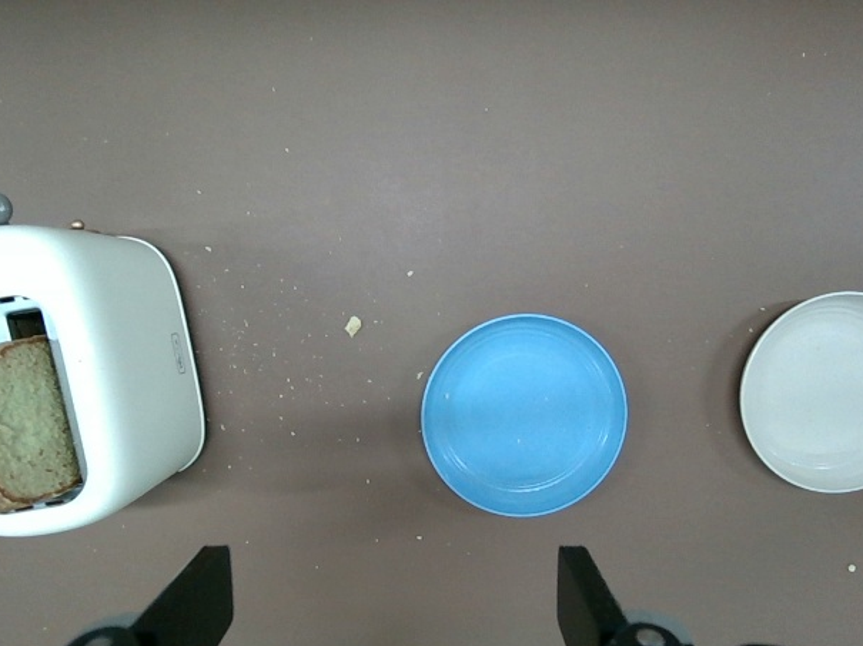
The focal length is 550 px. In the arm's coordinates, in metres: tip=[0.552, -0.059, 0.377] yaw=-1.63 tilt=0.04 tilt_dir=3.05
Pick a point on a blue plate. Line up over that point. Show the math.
Blue plate: at (522, 414)
Spot straight below the gripper: (421, 362)
Gap right in the image: about 0.099 m
Gap up in the image: about -0.054 m
Image right, in the arm's axes = (cos(yaw), sin(yaw)) = (cos(-1.63), sin(-1.63)) = (-0.059, -0.998)
Image up, in the arm's axes = (-sin(yaw), cos(yaw)) = (0.998, -0.059)
Move = gap right * image right + gap up * image up = 0.099 * (-0.059, -0.998) + (-0.054) * (0.998, -0.059) = (-0.060, -0.096) m
Target = tip + move = (0.552, -0.059) + (-0.060, -0.096) = (0.492, -0.155) m
Length of the move = sqrt((-0.060)^2 + (-0.096)^2) = 0.113 m
Already lined up (within 0.02 m)? 0.113 >= 0.02, so no
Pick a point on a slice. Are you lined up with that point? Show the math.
Slice: at (22, 448)
Spot straight below the gripper: (421, 362)
Gap right in the image: about -0.283 m
Gap up in the image: about -0.032 m
Image right, in the arm's axes = (cos(yaw), sin(yaw)) = (cos(-1.63), sin(-1.63)) = (-0.059, -0.998)
Image up, in the arm's axes = (-sin(yaw), cos(yaw)) = (0.998, -0.059)
Move = gap right * image right + gap up * image up = -0.283 * (-0.059, -0.998) + (-0.032) * (0.998, -0.059) = (-0.015, 0.284) m
Target = tip + move = (0.552, -0.059) + (-0.015, 0.284) = (0.537, 0.225) m
Length of the move = sqrt((-0.015)^2 + 0.284^2) = 0.284 m
Lined up (within 0.02 m)? 0.284 >= 0.02, so no
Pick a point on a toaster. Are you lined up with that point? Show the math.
Toaster: at (99, 293)
Spot straight below the gripper: (421, 362)
Gap right in the image: about -0.229 m
Gap up in the image: about 0.078 m
Image right, in the arm's axes = (cos(yaw), sin(yaw)) = (cos(-1.63), sin(-1.63)) = (-0.059, -0.998)
Image up, in the arm's axes = (-sin(yaw), cos(yaw)) = (0.998, -0.059)
Move = gap right * image right + gap up * image up = -0.229 * (-0.059, -0.998) + 0.078 * (0.998, -0.059) = (0.091, 0.224) m
Target = tip + move = (0.552, -0.059) + (0.091, 0.224) = (0.643, 0.165) m
Length of the move = sqrt(0.091^2 + 0.224^2) = 0.242 m
Lined up (within 0.02 m)? 0.242 >= 0.02, so no
